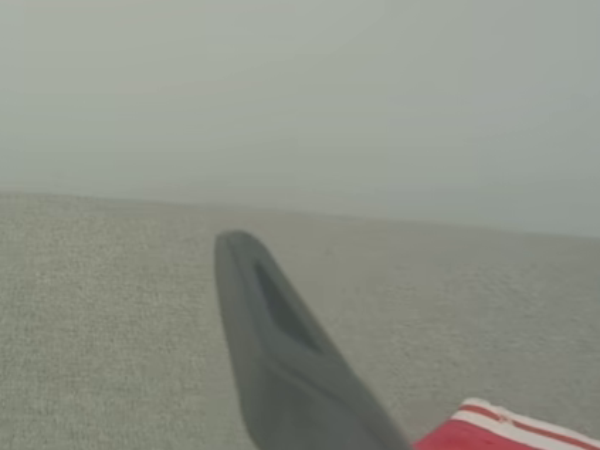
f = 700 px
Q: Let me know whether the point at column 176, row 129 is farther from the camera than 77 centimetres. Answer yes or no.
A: no
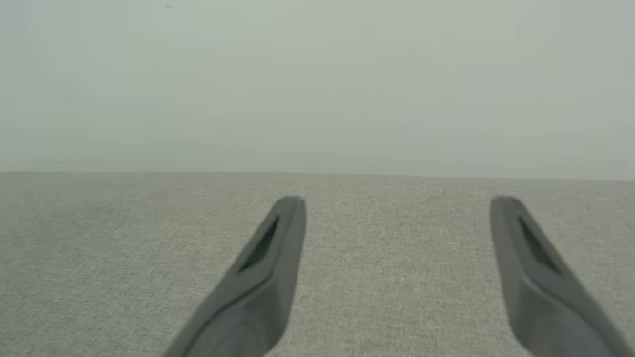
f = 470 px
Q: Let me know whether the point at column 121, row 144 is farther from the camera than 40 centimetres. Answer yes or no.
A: yes
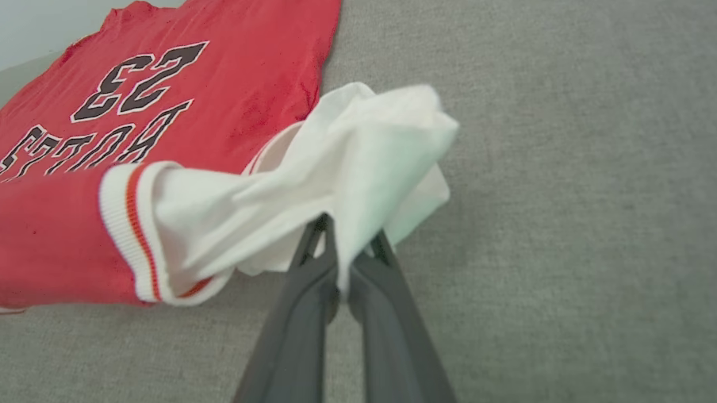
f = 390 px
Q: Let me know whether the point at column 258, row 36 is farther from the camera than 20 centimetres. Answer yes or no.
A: yes
